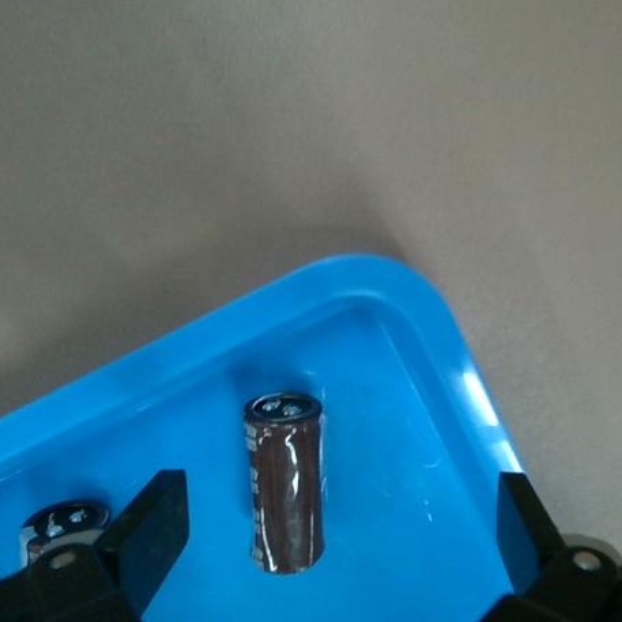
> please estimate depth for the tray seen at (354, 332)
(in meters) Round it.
about 0.21 m
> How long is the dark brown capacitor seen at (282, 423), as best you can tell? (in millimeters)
about 66 mm
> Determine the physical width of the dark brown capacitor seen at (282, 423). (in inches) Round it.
about 1 in
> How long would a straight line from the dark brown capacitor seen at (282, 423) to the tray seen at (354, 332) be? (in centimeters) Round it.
about 5 cm
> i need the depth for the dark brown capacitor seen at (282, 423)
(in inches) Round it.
about 7 in
